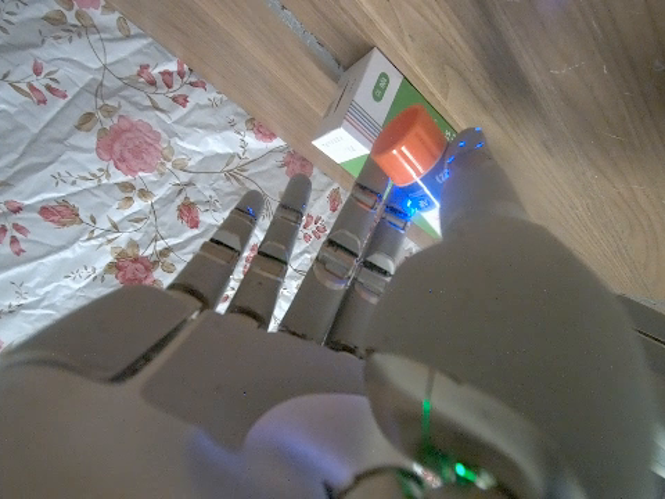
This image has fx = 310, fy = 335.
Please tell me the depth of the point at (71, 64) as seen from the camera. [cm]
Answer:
40.5 centimetres
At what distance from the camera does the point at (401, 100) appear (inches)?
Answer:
11.2 inches
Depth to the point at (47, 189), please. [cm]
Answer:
40.3 centimetres
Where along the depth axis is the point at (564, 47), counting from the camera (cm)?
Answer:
20.3 centimetres
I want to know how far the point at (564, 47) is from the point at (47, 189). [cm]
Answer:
56.6 centimetres
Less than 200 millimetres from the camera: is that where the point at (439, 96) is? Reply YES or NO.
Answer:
NO
